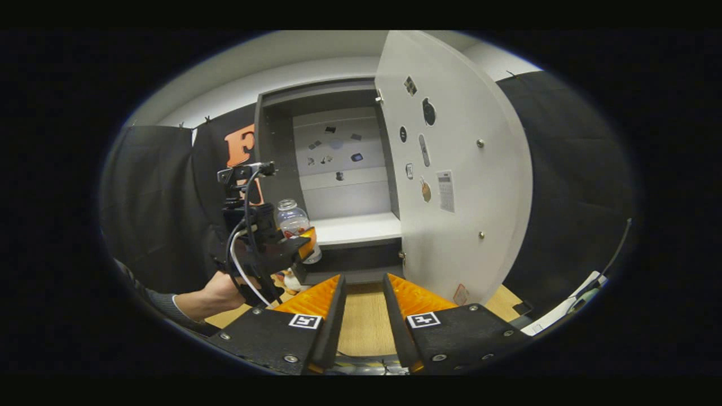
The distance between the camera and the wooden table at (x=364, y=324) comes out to 51.1cm.
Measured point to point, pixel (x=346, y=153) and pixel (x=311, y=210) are 36.8cm apart.
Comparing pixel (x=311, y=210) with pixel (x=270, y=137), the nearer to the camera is pixel (x=270, y=137).
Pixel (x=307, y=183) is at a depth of 84.7cm.
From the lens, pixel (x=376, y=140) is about 81.3cm away.
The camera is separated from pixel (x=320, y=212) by 90.2cm.
